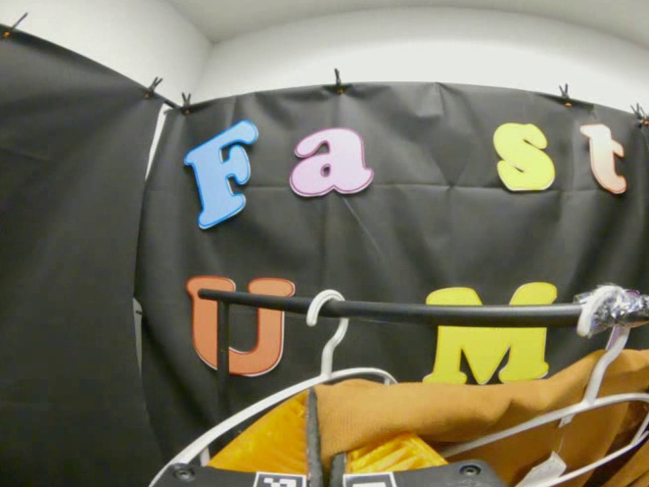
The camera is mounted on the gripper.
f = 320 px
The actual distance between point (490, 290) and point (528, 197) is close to 276 millimeters.
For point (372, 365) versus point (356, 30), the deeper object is point (356, 30).
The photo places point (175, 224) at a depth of 777 millimeters.
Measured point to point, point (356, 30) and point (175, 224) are 1387 millimeters apart.
